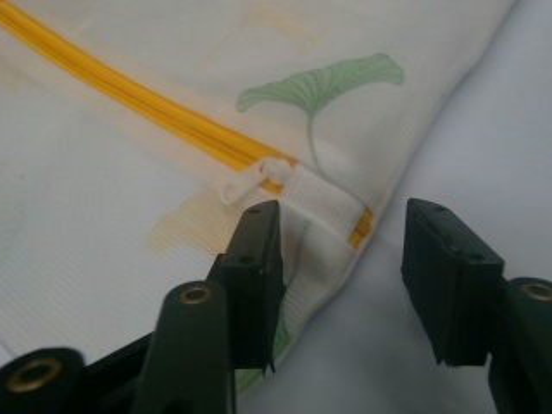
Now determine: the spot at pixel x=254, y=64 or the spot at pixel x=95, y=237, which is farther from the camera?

spot at pixel x=254, y=64

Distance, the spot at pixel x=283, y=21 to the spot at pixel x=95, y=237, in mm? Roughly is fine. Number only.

125

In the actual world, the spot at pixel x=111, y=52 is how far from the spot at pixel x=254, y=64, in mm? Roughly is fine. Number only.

74

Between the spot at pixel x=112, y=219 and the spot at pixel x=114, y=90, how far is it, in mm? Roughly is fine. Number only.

69

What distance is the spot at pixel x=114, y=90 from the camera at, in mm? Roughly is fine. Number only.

176

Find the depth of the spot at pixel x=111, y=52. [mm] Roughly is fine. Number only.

188

